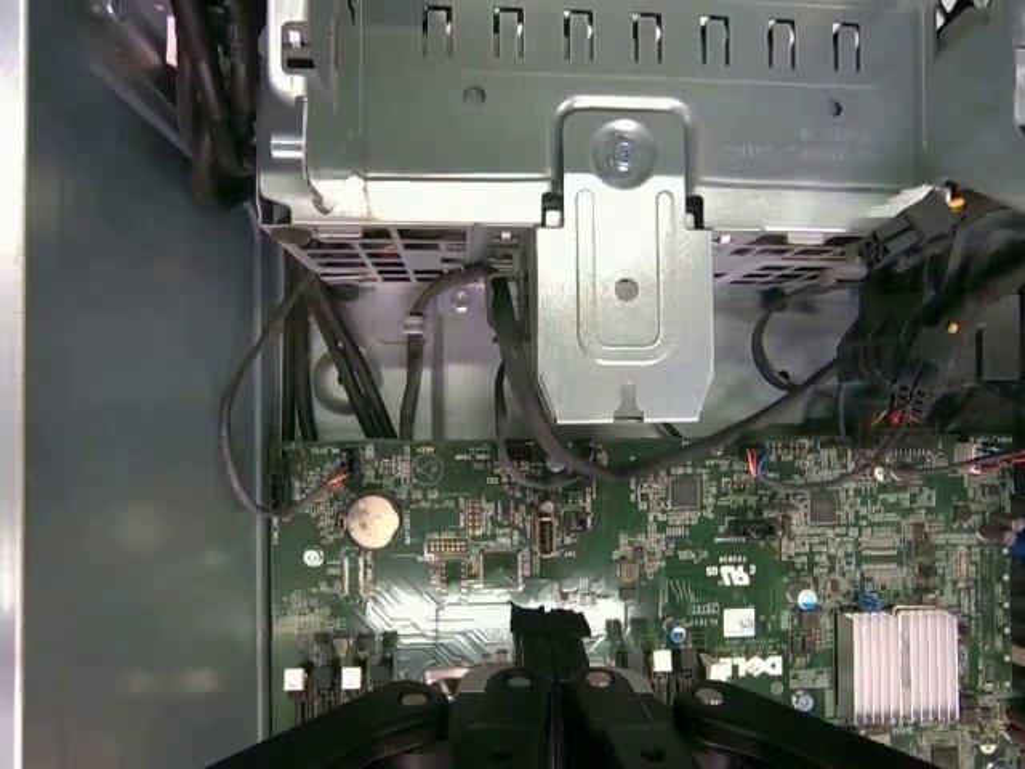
For my lab report, what is the width of the heatsink (mm)? A rough figure will do. Return JSON.
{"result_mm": 50}

What's the camera's distance to the motherboard (mm)? A rough figure will do. Return JSON.
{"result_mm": 257}

